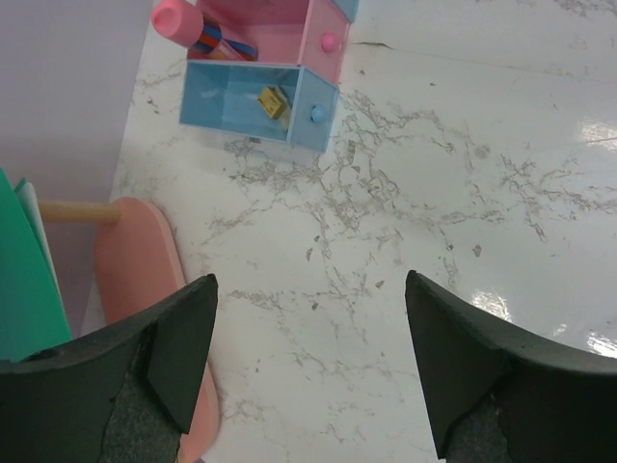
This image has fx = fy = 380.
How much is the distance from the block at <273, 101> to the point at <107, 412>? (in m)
around 0.408 meters
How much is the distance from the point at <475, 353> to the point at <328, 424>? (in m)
around 0.406 meters
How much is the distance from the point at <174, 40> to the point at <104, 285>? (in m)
around 0.400 meters
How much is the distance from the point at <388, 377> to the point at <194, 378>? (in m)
around 0.325 meters
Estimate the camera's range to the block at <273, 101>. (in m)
around 0.434 meters
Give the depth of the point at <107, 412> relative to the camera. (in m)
around 0.070 meters
